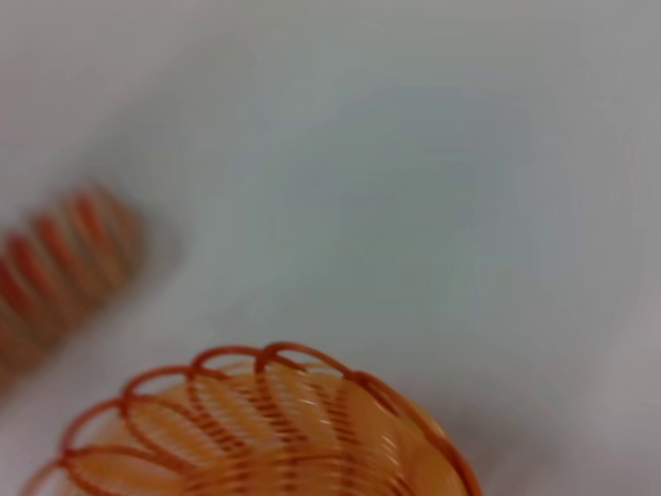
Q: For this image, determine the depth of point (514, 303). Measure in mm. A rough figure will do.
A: Roughly 289 millimetres from the viewpoint.
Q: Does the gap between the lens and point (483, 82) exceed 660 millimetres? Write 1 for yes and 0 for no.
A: 0
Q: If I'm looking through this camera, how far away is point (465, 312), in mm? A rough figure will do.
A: It's about 292 millimetres away.
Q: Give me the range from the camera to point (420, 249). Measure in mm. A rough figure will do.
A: Estimated at 316 millimetres.
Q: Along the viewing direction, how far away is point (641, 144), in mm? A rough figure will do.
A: Its depth is about 309 millimetres.
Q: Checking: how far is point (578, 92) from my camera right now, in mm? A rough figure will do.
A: Its depth is about 334 millimetres.
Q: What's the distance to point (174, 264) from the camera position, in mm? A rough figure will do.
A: It's roughly 348 millimetres from the lens.
